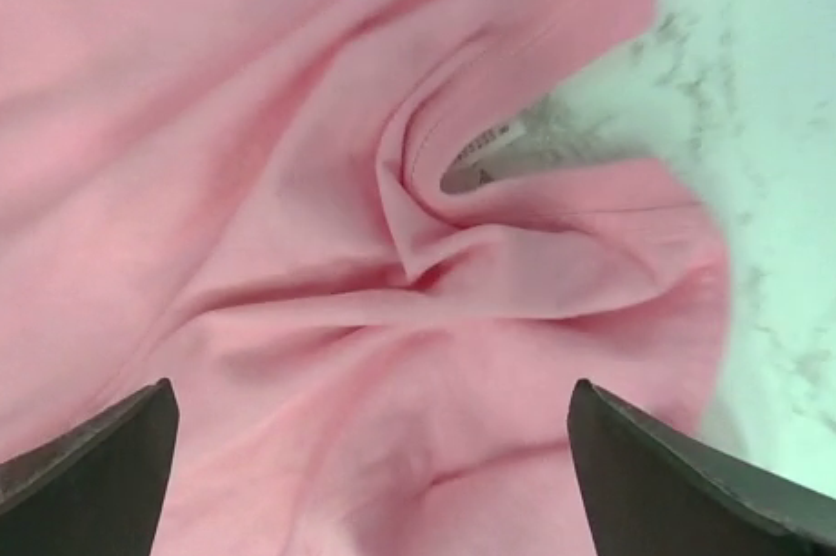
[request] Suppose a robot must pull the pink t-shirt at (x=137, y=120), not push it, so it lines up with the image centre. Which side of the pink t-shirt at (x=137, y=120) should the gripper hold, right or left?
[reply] right
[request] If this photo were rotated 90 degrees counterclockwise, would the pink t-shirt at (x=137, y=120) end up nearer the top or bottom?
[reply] bottom
